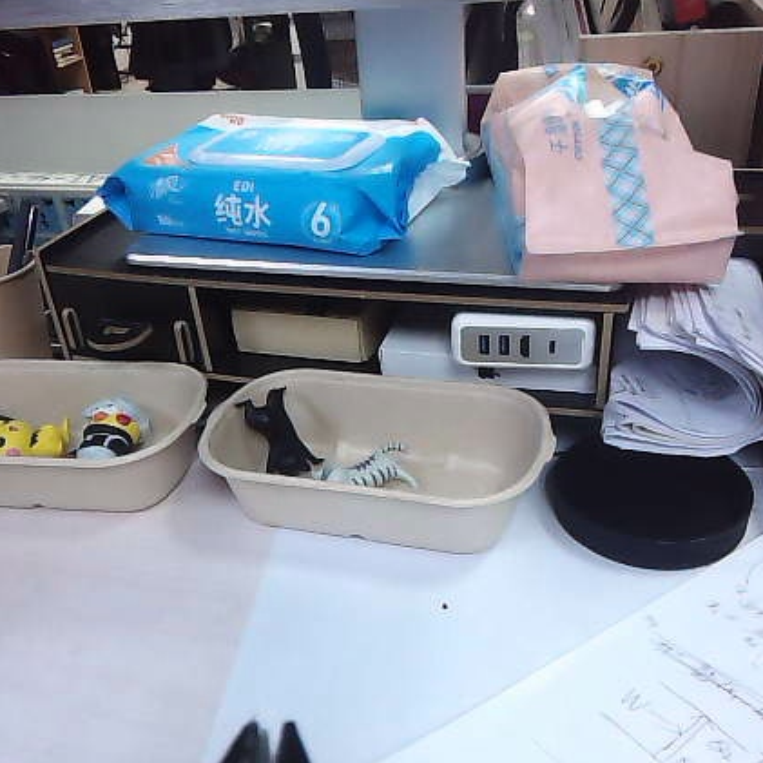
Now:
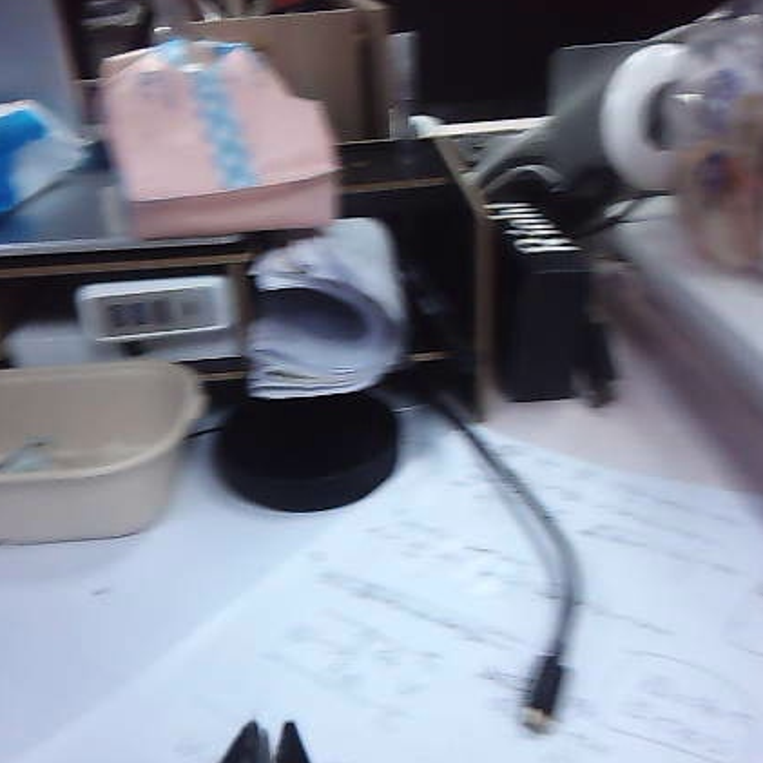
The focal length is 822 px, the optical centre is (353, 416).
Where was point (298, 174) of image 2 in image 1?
[695, 236]
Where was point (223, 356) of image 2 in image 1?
[574, 390]
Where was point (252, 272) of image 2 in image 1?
[631, 327]
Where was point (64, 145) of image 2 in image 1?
[452, 165]
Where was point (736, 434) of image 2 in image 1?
out of view
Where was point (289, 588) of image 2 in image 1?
[623, 648]
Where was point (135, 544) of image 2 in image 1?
[475, 564]
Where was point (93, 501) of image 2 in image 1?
[448, 521]
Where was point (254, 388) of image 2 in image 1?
[608, 436]
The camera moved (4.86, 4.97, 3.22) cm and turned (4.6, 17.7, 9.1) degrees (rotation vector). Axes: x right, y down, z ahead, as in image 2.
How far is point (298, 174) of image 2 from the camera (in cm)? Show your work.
Match in image 1: (695, 236)
Lens distortion: small
Corrected for the turn = (695, 236) rotated by (-4.6, -17.7, -9.1) degrees = (397, 286)
Disparity in y = 286 - 174 = 112 px
Pixels from centre = 286 - 416 = -130 px
Depth = (focal length * move down - pixels from centre * move ahead) / disparity = (822 * 4.97 - (-130) * 3.22) / 112 = (4085.34 - (-418.6)) / 112 = 4503.94 / 112 = 40.2 cm
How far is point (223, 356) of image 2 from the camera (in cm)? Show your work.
Match in image 1: (574, 390)
Lens distortion: small
Corrected for the turn = (574, 390) rotated by (-4.6, -17.7, -9.1) degrees = (314, 442)
Disparity in x = 314 - 223 = 91 px
Pixels from centre = 314 - 353 = -39 px
Depth = (focal length * move right - pixels from centre * move ahead) / disparity = (822 * 4.86 - (-39) * 3.22) / 91 = (3994.92 - (-125.58)) / 91 = 4120.5 / 91 = 45.3 cm
